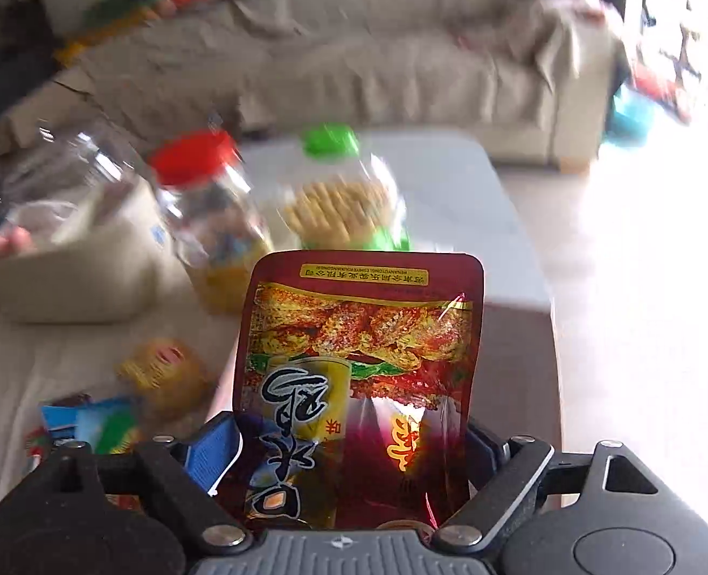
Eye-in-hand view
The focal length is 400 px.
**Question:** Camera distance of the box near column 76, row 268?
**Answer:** ~30 centimetres.

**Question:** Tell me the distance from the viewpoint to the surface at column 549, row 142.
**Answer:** ~137 centimetres.

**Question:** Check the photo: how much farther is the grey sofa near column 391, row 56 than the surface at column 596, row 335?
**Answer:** ~32 centimetres.

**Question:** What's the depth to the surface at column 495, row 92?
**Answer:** ~123 centimetres.

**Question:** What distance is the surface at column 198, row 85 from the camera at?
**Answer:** ~132 centimetres.

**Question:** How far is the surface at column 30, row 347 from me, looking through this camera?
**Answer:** ~33 centimetres.

